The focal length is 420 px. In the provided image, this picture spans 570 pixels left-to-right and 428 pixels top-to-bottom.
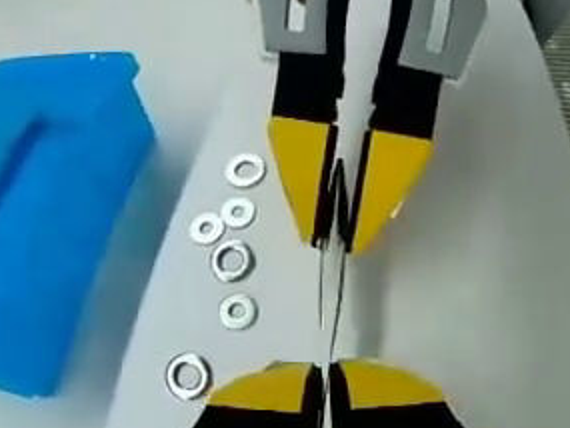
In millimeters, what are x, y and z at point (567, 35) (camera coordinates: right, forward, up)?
(215, 249, 133)

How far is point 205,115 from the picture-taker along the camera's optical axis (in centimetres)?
23.6

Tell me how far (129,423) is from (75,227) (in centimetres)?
8.6

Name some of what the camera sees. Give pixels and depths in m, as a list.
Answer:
- tweezers (337, 291): 0.173 m
- container (17, 215): 0.212 m

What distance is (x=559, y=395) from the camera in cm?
13.4

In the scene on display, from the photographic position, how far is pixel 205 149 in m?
0.22

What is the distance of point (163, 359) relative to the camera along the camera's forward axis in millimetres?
166

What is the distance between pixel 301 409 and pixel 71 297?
129 mm

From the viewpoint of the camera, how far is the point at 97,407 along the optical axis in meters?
0.16

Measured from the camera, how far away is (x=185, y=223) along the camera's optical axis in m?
0.20

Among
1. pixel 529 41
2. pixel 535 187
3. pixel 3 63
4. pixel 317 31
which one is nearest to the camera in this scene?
pixel 317 31

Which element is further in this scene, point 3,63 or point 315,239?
point 3,63

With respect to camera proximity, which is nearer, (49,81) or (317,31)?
(317,31)

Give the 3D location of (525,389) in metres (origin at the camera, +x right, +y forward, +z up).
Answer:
(0.093, 0.139, -0.073)

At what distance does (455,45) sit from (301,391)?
0.376 ft

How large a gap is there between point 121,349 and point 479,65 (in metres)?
0.26

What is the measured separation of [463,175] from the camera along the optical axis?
19.4 centimetres

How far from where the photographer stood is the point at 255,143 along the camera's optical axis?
0.723ft
